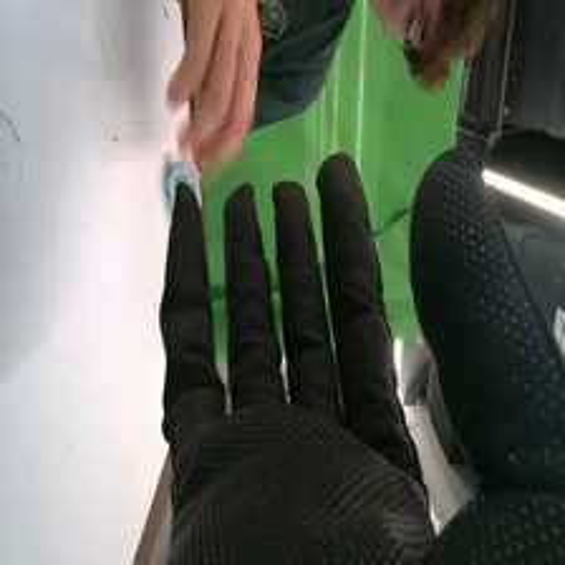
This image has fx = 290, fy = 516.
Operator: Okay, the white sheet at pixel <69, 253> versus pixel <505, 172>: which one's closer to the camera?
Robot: white sheet at pixel <69, 253>
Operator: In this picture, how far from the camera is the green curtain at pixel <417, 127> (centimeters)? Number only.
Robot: 141.8
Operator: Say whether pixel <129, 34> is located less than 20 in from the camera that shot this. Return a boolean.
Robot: True
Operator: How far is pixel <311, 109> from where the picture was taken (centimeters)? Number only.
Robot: 137.9
